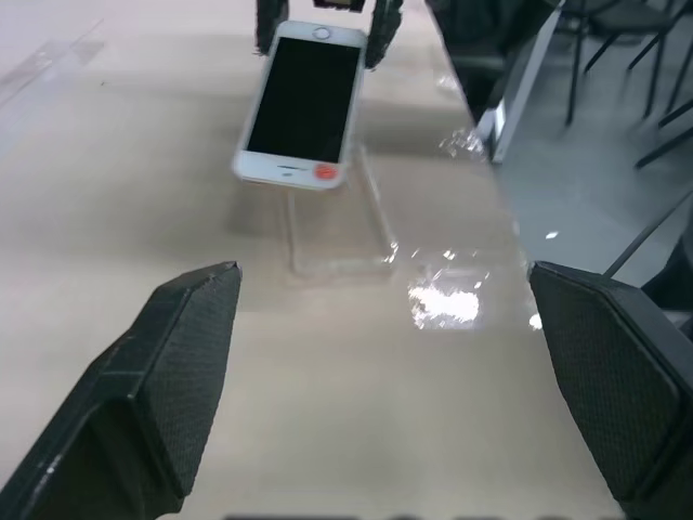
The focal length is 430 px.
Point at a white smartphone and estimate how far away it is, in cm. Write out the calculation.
Position in the image: (295, 141)
Endpoints: (256, 96), (354, 114)
Size in the image = sqrt((354 - 256)^2 + (114 - 96)^2) = 100 px
True size ≈ 5.2 cm
Distance from the camera = focal length * true size / size in the image = 430 * 5.2 / 100 = 22.4 cm
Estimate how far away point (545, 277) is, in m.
0.093
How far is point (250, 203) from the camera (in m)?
0.258
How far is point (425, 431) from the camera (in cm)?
17.2
